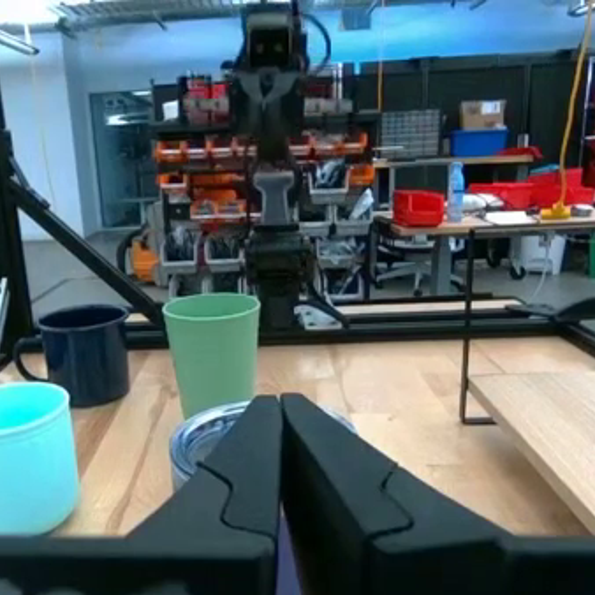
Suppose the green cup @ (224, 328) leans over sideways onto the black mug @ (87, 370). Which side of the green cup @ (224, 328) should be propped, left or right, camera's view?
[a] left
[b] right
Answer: a
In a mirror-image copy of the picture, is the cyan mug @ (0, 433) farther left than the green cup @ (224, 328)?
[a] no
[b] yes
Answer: a
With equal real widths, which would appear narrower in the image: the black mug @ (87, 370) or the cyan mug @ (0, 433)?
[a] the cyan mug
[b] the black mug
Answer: b
